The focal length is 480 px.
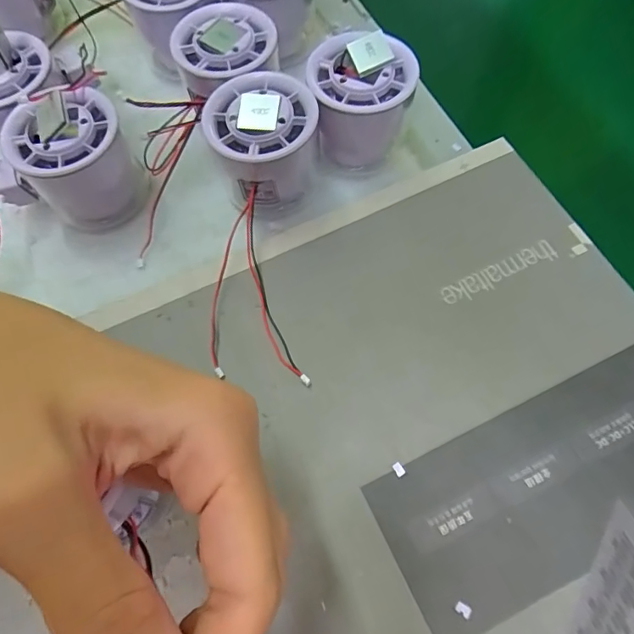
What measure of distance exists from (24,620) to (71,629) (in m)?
0.150

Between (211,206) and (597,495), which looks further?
(211,206)

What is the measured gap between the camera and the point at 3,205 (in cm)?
27.9

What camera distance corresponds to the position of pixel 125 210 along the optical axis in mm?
277

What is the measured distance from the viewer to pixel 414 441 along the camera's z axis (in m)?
0.223

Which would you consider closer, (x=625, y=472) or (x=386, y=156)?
(x=625, y=472)

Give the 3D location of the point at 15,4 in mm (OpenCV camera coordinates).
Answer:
(-200, -208, 316)

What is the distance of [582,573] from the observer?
0.198 metres

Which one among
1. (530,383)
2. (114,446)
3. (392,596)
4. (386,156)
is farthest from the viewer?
(386,156)

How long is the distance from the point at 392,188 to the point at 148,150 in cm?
14.1

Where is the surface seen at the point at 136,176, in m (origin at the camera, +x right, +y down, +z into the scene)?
(-0.109, -0.084, 0.285)

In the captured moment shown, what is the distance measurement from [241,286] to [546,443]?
0.168m

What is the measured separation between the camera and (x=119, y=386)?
0.361ft

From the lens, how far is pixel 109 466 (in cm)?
11.0

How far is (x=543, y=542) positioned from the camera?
0.203m

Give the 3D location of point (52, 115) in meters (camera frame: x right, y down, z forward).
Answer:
(-0.135, -0.103, 0.242)

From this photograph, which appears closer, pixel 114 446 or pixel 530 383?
pixel 114 446

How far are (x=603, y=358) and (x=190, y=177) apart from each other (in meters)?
0.250

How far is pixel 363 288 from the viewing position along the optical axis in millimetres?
250

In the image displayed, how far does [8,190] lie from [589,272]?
31.3cm

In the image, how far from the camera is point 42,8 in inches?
12.89

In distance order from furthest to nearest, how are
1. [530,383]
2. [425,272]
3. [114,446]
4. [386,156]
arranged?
1. [386,156]
2. [425,272]
3. [530,383]
4. [114,446]

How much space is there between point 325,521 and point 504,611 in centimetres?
8.1
